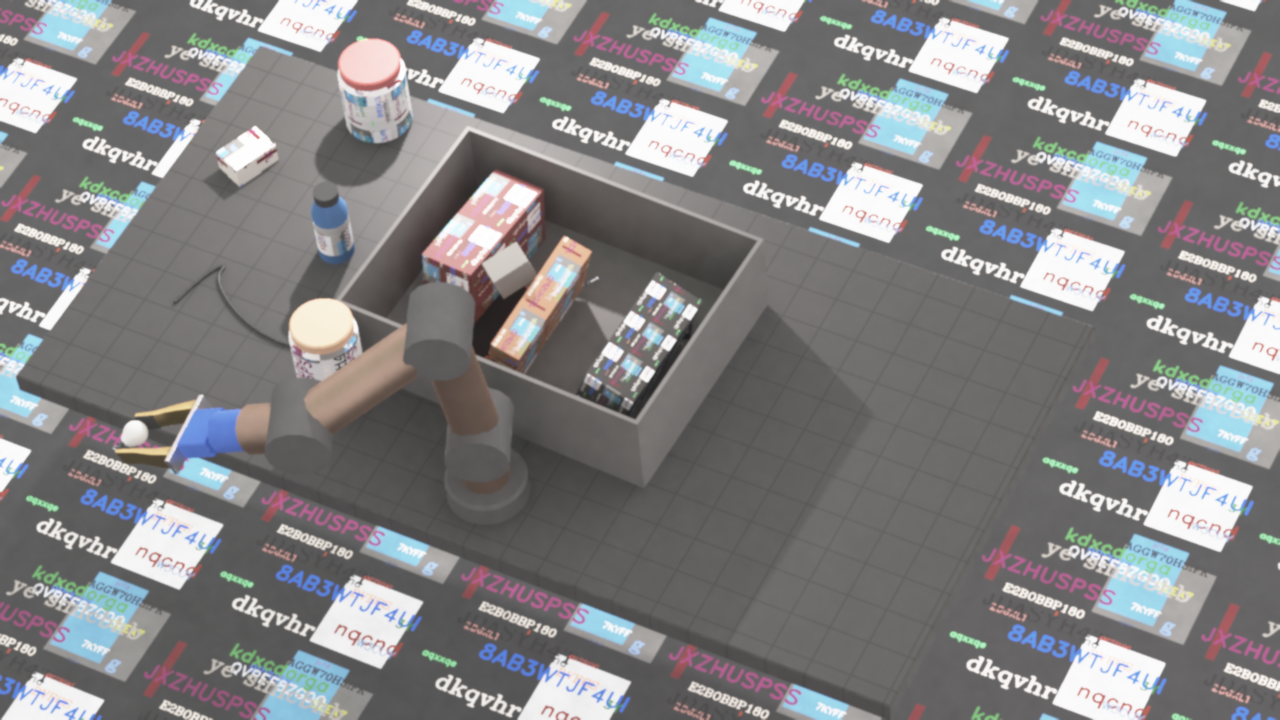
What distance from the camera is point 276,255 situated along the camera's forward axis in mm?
4642

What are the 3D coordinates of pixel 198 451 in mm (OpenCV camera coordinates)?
(-489, 101, 4268)

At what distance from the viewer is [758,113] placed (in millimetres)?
5672

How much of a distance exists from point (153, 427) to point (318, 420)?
0.881 ft

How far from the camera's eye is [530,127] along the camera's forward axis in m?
5.685

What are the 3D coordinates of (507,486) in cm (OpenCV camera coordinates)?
(-15.0, 14.3, 436.2)

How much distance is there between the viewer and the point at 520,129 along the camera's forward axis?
5683 millimetres

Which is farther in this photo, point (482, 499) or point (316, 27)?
point (316, 27)

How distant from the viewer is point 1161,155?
5572 millimetres

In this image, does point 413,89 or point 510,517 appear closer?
point 510,517

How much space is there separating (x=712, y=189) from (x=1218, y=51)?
784 millimetres

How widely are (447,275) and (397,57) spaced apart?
1.104 ft

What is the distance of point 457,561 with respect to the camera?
5207mm

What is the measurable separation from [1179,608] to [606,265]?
1.000 metres

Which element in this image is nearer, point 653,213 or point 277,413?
point 277,413

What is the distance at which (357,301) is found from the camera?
4.478 metres

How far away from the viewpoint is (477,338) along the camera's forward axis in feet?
14.855
